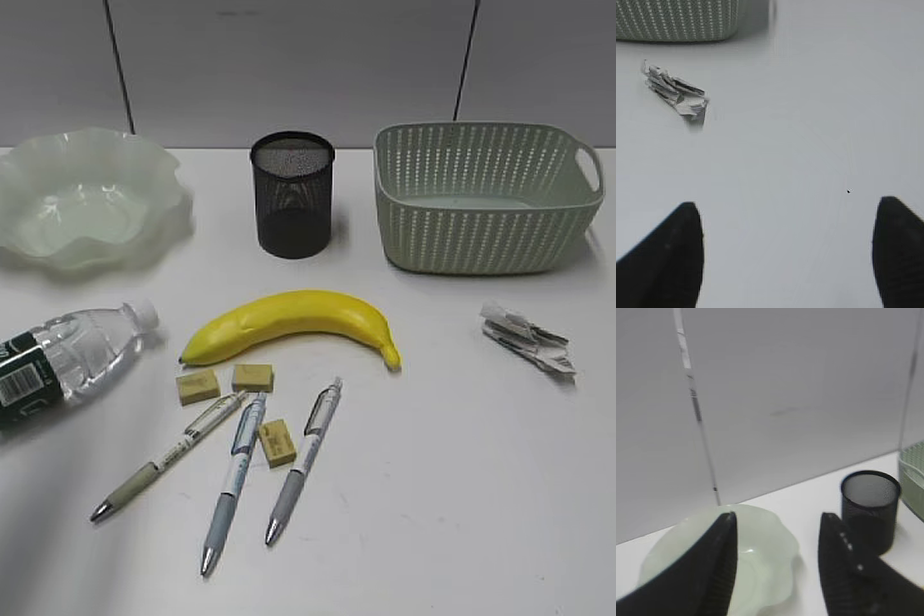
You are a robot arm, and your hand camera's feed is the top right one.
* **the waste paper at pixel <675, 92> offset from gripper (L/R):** left 4.5 inches
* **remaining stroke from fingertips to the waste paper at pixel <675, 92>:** 12.7 inches
